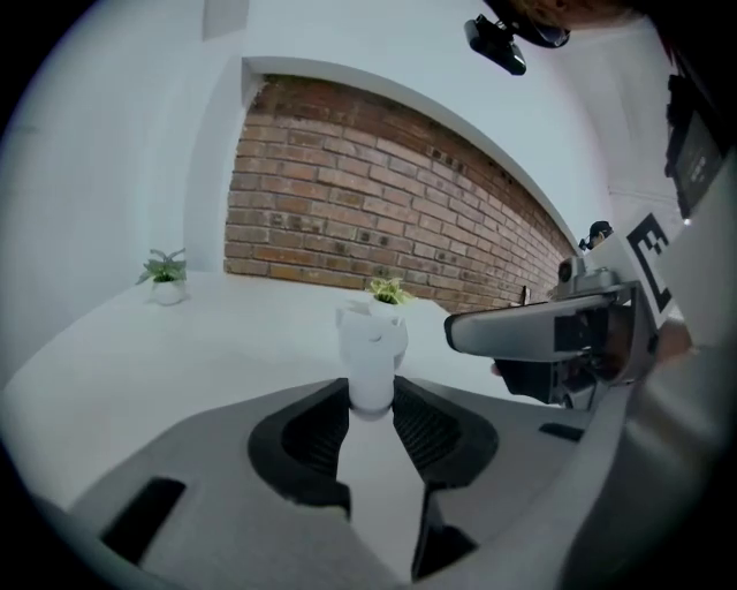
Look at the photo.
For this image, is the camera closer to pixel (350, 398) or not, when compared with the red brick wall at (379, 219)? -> yep
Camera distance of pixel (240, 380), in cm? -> 14.6
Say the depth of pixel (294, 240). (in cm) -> 56.5
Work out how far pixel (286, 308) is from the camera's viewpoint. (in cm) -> 30.4
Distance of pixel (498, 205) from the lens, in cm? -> 73.1
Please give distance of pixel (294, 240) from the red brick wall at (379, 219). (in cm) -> 31.8
